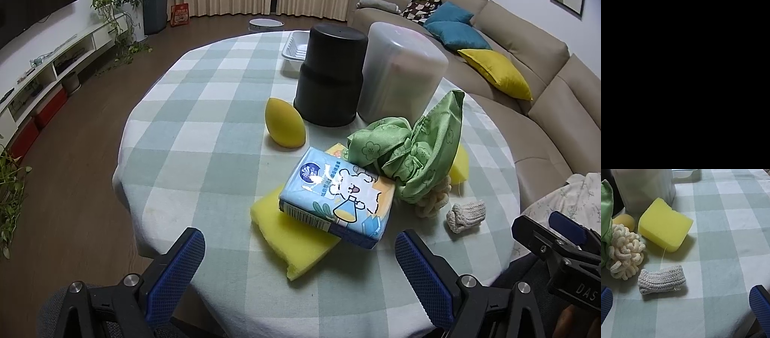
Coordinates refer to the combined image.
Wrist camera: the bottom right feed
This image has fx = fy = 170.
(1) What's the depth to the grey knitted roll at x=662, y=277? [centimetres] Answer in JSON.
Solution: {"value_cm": 18}
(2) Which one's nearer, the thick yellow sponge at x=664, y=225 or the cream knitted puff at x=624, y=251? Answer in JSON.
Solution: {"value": "cream knitted puff"}
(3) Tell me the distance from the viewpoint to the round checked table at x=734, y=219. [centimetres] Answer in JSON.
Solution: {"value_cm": 26}
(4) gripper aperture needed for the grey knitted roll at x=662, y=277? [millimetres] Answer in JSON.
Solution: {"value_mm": 26}
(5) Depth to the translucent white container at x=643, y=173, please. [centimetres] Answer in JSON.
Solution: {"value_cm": 23}
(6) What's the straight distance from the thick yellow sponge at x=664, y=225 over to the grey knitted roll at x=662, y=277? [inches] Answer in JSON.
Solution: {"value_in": 3}
